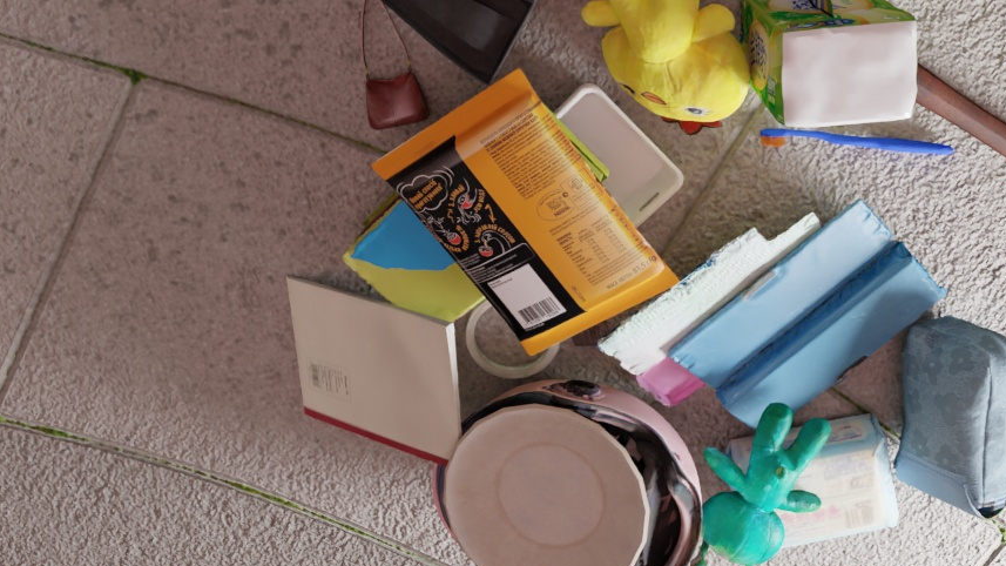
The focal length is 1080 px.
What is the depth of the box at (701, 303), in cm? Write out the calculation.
Edges: (622, 369), (819, 219)
Physical span ≈ 23.1 cm
Span in the image = √((819 − 622)² + (369 − 219)²) = 248 px
Depth = focal length × physical span ÷ span in the image = 1080 × 23.1 ÷ 248 = 100.6 cm
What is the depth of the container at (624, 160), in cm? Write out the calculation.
Edges: (568, 98), (663, 204)
Physical span ≈ 13.0 cm
Span in the image = √((663 − 568)² + (204 − 98)²) = 142 px
Depth = focal length × physical span ÷ span in the image = 1080 × 13.0 ÷ 142 = 98.9 cm
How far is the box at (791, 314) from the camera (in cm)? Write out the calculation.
Edges: (717, 397), (905, 246)
Physical span ≈ 22.8 cm
Span in the image = √((905 − 717)² + (397 − 246)²) = 241 px
Depth = focal length × physical span ÷ span in the image = 1080 × 22.8 ÷ 241 = 102.2 cm
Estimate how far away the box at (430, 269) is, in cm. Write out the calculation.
Edges: (385, 300), (566, 125)
Physical span ≈ 22.4 cm
Span in the image = √((566 − 385)² + (300 − 125)²) = 252 px
Depth = focal length × physical span ÷ span in the image = 1080 × 22.4 ÷ 252 = 96.0 cm
